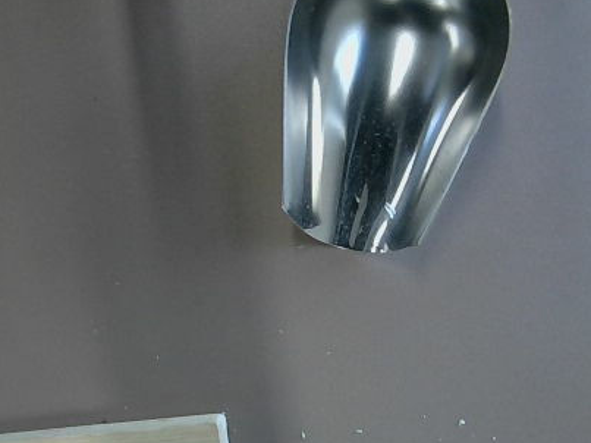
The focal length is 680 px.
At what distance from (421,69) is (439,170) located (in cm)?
4.6

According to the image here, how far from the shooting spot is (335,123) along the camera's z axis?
0.320 m

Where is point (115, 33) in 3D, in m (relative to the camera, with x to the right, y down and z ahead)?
(-0.093, -0.097, 0.356)

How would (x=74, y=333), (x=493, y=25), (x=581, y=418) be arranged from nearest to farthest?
(x=493, y=25) < (x=581, y=418) < (x=74, y=333)

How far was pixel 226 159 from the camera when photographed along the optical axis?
0.350m

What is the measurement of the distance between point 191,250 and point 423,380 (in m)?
0.136

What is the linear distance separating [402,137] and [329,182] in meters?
0.040

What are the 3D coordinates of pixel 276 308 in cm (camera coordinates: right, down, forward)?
(-1.0, 4.5, 34.6)

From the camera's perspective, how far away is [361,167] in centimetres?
32.4

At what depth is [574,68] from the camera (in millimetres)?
336

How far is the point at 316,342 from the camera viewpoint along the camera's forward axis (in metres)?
0.344

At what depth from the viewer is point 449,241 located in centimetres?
34.0

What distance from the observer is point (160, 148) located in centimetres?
35.3

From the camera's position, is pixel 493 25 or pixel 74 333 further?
pixel 74 333

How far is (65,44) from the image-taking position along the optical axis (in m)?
0.358

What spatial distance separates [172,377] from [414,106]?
0.599 feet

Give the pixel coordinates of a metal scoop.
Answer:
(396, 82)
